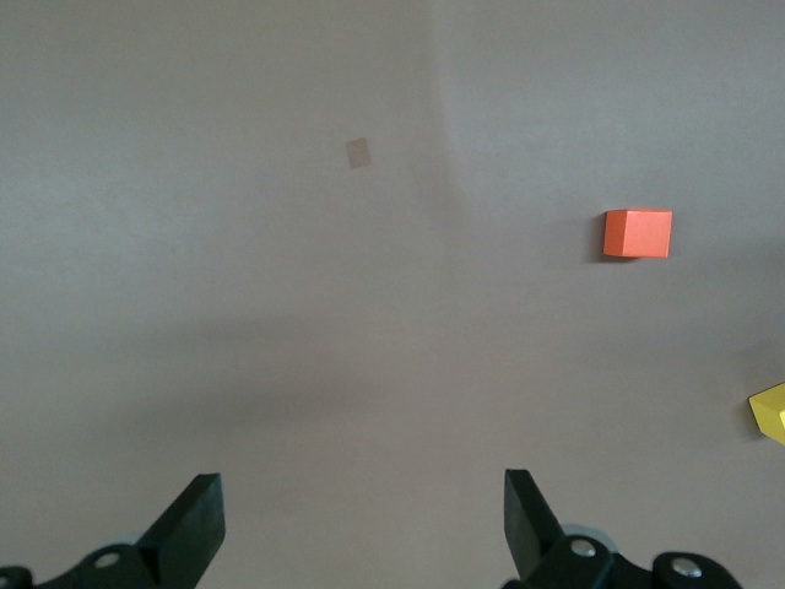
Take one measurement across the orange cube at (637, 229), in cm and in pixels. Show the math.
Physical size ≈ 5.0 cm
Edges: (637, 209), (637, 257)
Apparent size = 257 - 209 = 48 px
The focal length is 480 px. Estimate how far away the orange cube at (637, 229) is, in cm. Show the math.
Distance from the camera = focal length × physical size / apparent size = 480 × 5.0 / 48 = 50.0 cm
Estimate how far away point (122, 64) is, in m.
0.50
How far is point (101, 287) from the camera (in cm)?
53.9
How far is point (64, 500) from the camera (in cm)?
57.8
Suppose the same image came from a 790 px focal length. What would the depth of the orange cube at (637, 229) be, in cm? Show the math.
Distance from the camera = focal length × physical size / apparent size = 790 × 5.0 / 48 = 82.3 cm
